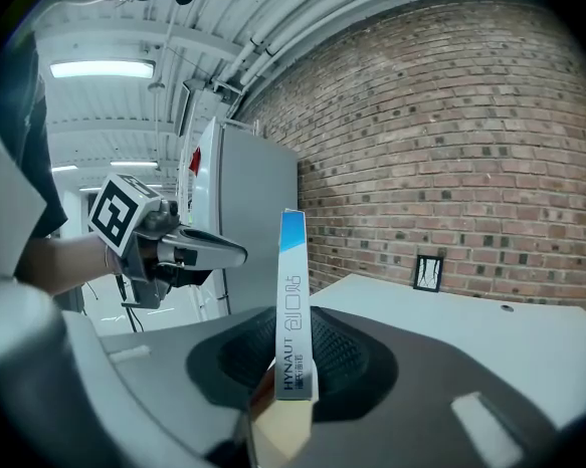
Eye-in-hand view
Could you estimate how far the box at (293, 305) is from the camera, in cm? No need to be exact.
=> That's 10 centimeters.
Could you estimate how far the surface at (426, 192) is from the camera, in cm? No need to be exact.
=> That's 50 centimeters.
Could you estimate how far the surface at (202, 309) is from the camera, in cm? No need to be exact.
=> That's 104 centimeters.
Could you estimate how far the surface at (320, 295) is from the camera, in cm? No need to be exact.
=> That's 58 centimeters.
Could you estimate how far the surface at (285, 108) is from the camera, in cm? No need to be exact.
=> That's 108 centimeters.
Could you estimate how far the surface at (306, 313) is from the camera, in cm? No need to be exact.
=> That's 10 centimeters.
